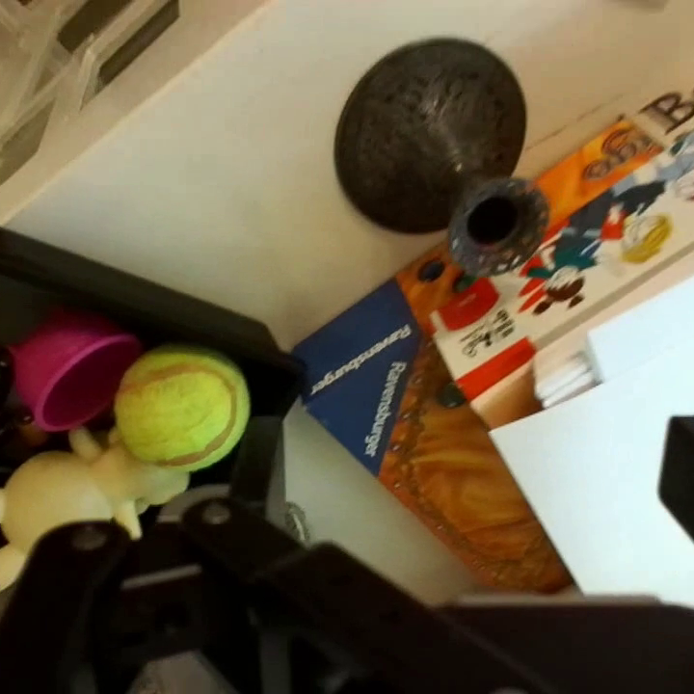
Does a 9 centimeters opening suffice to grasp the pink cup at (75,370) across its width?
Yes.
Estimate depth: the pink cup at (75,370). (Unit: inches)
Depth: 13.1 inches.
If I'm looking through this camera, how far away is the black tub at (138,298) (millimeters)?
Roughly 312 millimeters.
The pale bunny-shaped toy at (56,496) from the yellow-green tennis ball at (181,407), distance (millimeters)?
That's roughly 96 millimeters.
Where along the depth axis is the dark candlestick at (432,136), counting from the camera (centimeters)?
Its depth is about 31.7 centimeters.
